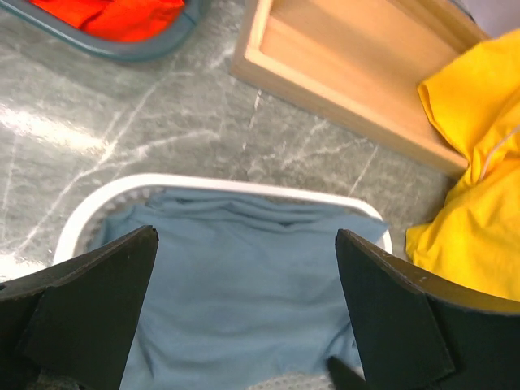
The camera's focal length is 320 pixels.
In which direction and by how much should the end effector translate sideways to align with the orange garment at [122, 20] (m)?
Left by 0.116 m.
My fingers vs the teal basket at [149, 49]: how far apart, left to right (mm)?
Left by 90 mm.
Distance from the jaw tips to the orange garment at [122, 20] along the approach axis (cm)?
21.0 cm.
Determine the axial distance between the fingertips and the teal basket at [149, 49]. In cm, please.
18.5 cm.
